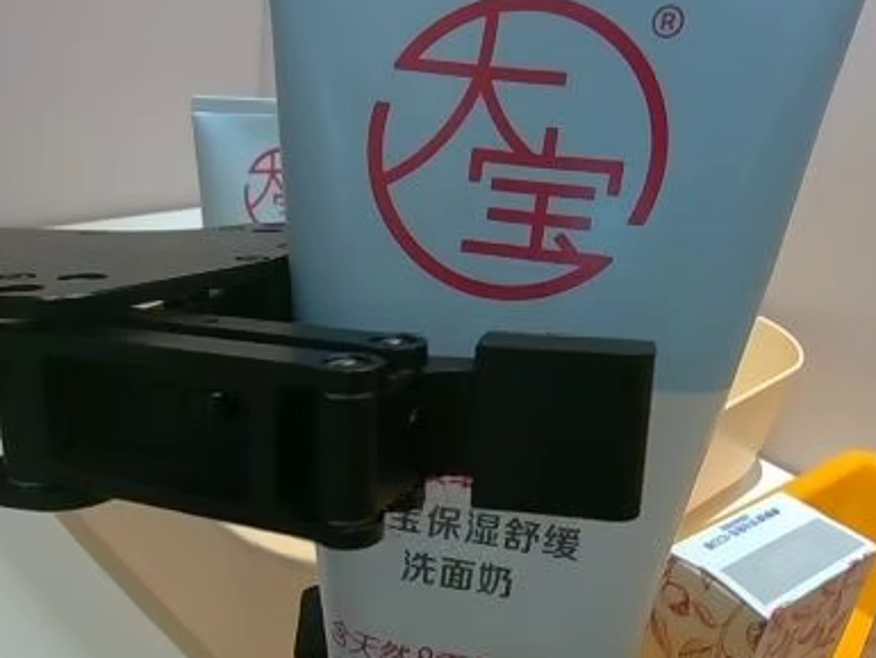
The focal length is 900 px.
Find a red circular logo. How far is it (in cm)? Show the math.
Position in the image: (549, 187)
Edges: (367, 146), (667, 146)
Apparent size = 667 − 367 = 300 px
Actual size ≈ 3.0 cm
Distance = focal length × actual size / apparent size = 900 × 3.0 / 300 = 9.0 cm
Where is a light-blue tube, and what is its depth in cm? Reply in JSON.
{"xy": [554, 103], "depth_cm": 8.6}
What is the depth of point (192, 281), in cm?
11.4
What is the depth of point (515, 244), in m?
0.094
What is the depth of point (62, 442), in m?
0.100
